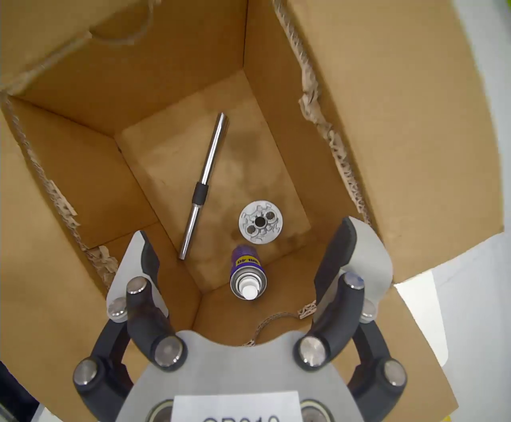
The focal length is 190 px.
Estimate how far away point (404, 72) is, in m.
0.14
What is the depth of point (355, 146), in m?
0.15
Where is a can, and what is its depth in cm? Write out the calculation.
Position in the image: (248, 275)
Edge pixels: (230, 272), (264, 272)
Size in pixels = 264 - 230 = 34 px
Real size: about 4.1 cm
Depth = focal length * real size / size in pixels = 190 * 4.1 / 34 = 22.9 cm
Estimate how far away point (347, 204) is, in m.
0.17
